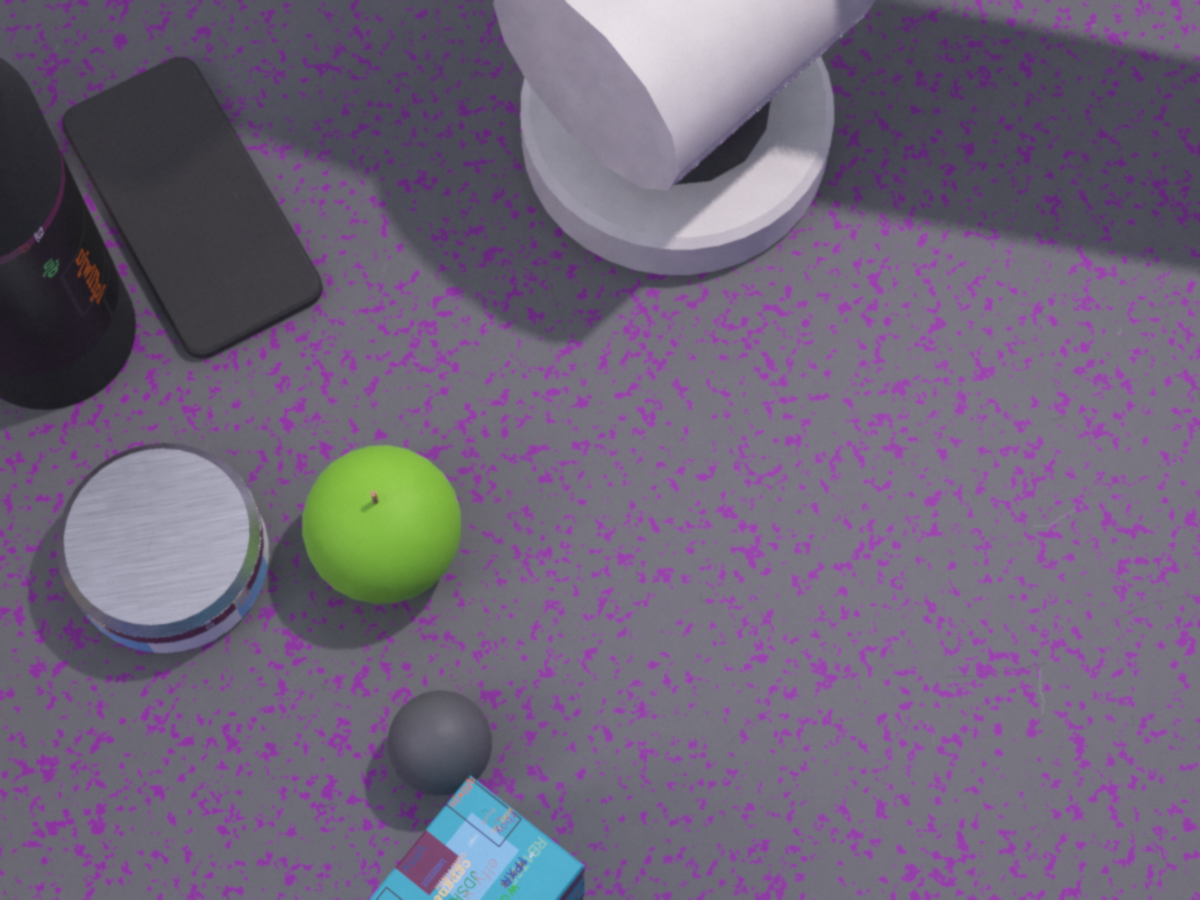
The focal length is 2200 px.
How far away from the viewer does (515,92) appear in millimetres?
1027

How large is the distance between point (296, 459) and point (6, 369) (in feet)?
0.422

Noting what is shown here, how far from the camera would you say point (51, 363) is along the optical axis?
36.51 inches

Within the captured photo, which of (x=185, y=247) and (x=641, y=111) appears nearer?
(x=641, y=111)

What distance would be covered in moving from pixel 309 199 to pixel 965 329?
0.304m

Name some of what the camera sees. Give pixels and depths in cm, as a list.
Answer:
- can (163,548): 91.4 cm
- phone (192,207): 99.7 cm

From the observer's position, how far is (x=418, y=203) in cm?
100.7

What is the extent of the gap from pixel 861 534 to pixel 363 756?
0.234 meters

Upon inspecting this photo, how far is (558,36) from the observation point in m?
0.875

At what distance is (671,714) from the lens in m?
0.927

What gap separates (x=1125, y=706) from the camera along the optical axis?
93.0 cm

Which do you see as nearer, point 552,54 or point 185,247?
point 552,54

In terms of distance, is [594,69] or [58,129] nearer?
[594,69]

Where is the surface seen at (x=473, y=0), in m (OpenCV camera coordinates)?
(-0.060, -0.213, 1.044)

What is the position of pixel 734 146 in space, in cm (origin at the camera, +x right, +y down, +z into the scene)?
(5.8, -13.2, 95.5)

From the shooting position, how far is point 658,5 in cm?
84.5

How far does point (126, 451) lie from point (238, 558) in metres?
0.070

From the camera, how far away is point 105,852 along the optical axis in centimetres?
90.6
